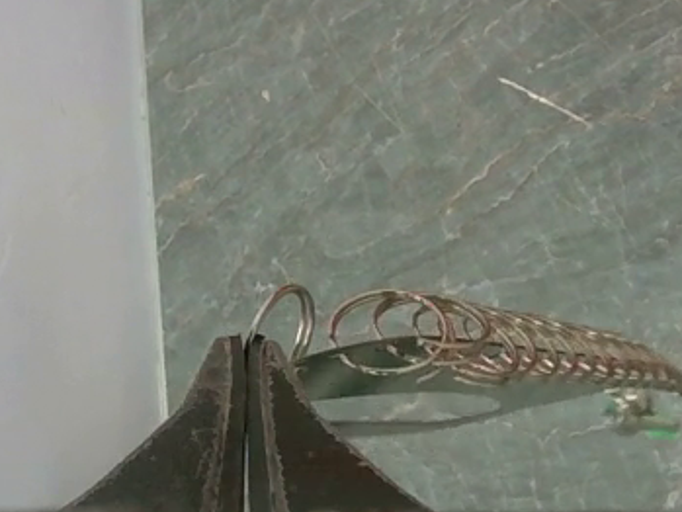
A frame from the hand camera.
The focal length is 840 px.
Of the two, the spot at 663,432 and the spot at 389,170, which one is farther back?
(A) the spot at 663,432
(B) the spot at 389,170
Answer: B
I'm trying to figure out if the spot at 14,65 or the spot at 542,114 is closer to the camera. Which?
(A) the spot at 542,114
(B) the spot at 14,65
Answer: A
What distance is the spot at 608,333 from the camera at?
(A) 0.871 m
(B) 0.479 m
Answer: B
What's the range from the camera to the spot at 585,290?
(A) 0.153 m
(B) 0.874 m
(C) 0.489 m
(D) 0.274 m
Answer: C
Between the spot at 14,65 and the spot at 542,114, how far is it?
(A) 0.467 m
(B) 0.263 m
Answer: A
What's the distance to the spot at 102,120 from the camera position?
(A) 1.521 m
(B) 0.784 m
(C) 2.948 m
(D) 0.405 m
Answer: B
